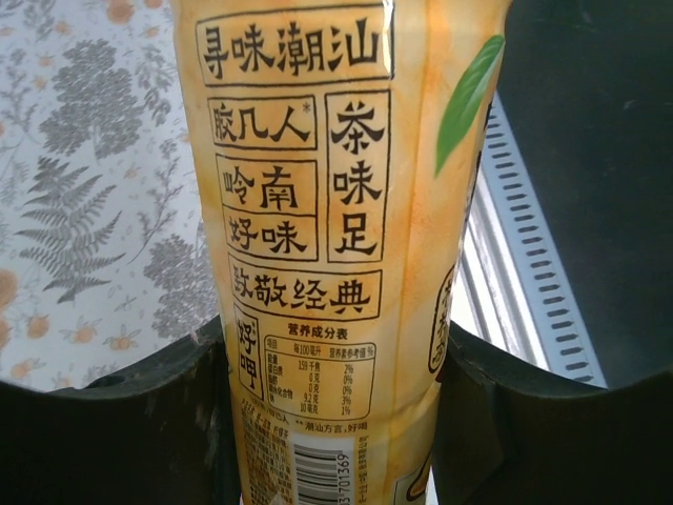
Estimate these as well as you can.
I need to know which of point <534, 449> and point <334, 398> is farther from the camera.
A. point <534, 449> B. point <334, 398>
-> B. point <334, 398>
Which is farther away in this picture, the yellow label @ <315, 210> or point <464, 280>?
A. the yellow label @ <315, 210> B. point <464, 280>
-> B. point <464, 280>
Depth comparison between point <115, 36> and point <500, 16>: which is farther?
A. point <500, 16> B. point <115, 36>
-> B. point <115, 36>
